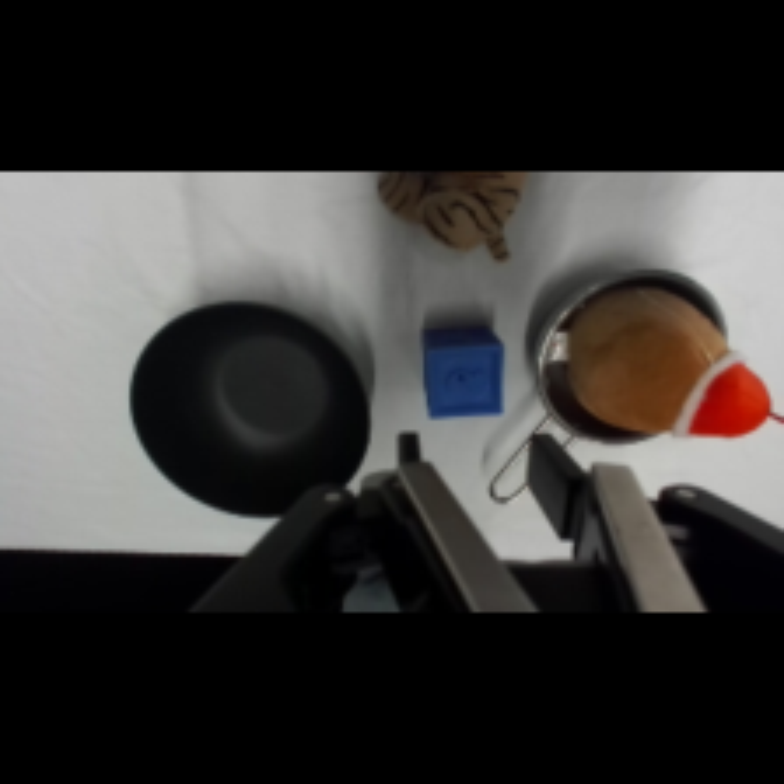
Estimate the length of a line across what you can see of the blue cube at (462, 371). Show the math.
Actual size ≈ 5.7 cm
Edges: (425, 371), (502, 371)
Size in the image = 502 - 425 = 77 px
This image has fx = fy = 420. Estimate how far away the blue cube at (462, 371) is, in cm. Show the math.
Distance = focal length × actual size / size in the image = 420 × 5.7 / 77 = 31.1 cm
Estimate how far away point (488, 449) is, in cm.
39.2
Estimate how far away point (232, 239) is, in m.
0.324
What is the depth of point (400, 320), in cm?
34.7
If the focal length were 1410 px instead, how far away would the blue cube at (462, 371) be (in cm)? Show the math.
Distance = focal length × actual size / size in the image = 1410 × 5.7 / 77 = 104.4 cm
